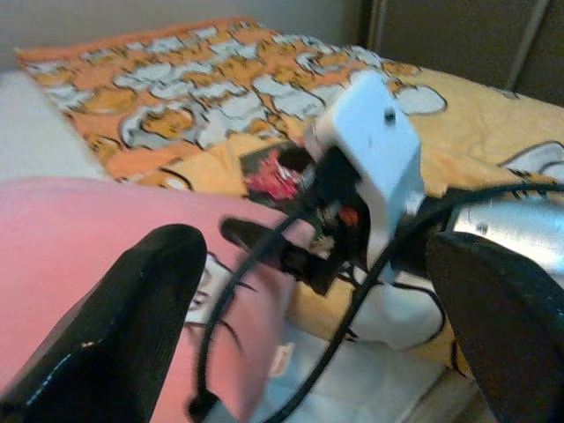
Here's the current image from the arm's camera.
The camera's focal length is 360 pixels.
The 3D distance between the spot at pixel (80, 143) and the spot at pixel (177, 159) comes to 234 mm.
The distance between the lens and the spot at pixel (517, 134) is 667 mm.
In camera coordinates, the spot at pixel (543, 211) has a depth of 166 mm.
The estimated distance from the spot at pixel (396, 312) to the spot at pixel (293, 38) is 1062 mm.
The straight-line distance between the spot at pixel (373, 399) and the spot at pixel (517, 134) is 570 mm.
